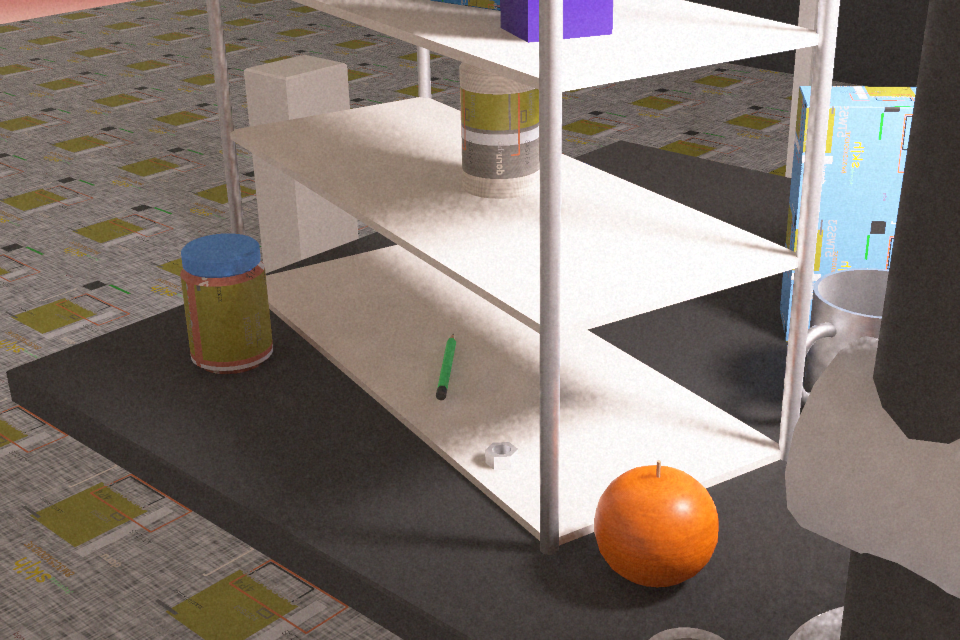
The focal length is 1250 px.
Query: Compute the depth of the pencil in camera coordinates. Tell me briefly.
Result: Somewhere near 0.958 meters.
Query: Compute the depth of the nut in camera coordinates. Tell me briefly.
Result: Somewhere near 0.833 meters.
Query: Compute the depth of the jar in camera coordinates. Tell me briefly.
Result: Somewhere near 0.956 meters.
Query: Compute the depth of the bottle in camera coordinates. Tell me briefly.
Result: Somewhere near 0.887 meters.
